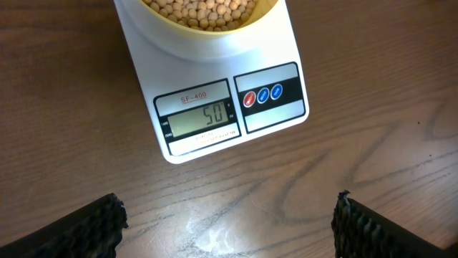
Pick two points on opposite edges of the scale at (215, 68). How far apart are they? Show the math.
Actual span ≈ 15.0 cm
Opposite edges: (139, 84), (293, 36)
Span in pixels = √((293 − 139)² + (84 − 36)²) = 161 px
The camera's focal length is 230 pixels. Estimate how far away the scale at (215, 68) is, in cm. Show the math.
Depth = focal length × actual span ÷ span in pixels = 230 × 15.0 ÷ 161 = 21.4 cm
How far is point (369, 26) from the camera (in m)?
0.279
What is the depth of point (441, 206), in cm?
31.4
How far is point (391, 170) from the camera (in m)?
0.290
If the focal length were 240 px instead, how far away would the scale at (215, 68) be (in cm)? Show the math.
Depth = focal length × actual span ÷ span in pixels = 240 × 15.0 ÷ 161 = 22.4 cm
